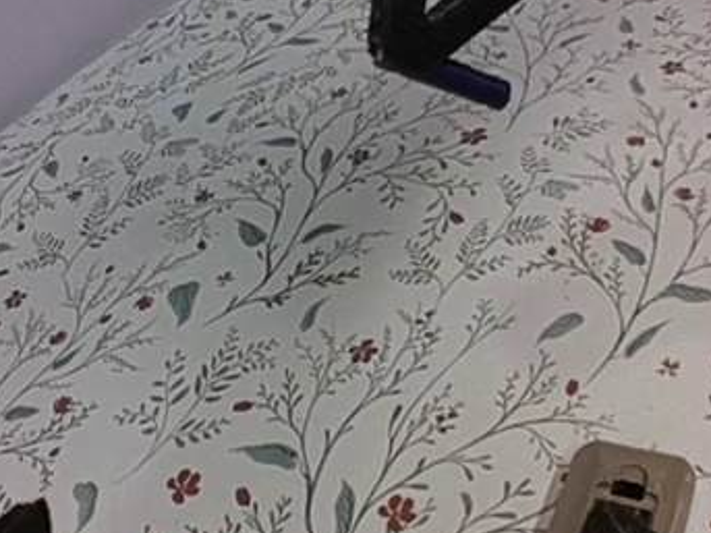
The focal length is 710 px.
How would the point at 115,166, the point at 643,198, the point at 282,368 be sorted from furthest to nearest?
the point at 115,166
the point at 643,198
the point at 282,368

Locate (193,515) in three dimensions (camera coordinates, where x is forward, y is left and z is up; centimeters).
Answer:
(28.9, 6.8, -10.9)

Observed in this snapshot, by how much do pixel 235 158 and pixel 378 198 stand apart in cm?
12.3

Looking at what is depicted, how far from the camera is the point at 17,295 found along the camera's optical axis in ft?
1.390

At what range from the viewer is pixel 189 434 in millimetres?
322

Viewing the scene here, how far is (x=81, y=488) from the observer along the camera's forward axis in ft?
1.008

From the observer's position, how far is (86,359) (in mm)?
370

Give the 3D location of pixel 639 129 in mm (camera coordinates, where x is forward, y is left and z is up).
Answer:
(422, -182, 84)

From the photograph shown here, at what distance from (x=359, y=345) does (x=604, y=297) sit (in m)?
0.121

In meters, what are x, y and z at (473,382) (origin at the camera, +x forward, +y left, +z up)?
(0.314, -0.053, -0.053)

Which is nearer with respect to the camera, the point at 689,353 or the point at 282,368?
the point at 689,353

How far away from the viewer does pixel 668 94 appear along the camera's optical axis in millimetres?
443

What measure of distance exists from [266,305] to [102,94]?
0.361m

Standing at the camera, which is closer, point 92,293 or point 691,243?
point 691,243

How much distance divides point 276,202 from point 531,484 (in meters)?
0.245

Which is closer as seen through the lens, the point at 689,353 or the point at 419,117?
the point at 689,353

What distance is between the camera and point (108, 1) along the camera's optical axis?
72.3 cm

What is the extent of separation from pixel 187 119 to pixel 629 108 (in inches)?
13.23

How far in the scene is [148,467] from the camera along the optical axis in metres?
0.311

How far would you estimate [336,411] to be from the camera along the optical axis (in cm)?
31.6

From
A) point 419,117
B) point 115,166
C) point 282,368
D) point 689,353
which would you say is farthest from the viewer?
point 115,166

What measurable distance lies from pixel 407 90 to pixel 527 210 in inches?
6.66

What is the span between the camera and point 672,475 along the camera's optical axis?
23.8 centimetres
